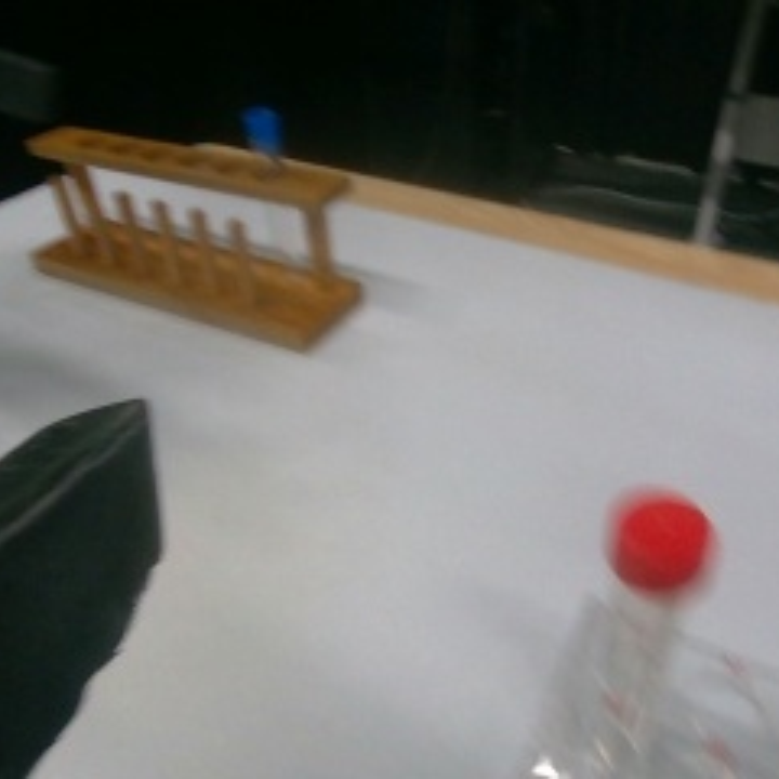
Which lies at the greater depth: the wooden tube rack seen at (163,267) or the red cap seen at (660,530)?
the wooden tube rack

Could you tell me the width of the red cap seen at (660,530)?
approximately 19 mm

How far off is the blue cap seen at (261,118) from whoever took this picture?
approximately 390 mm

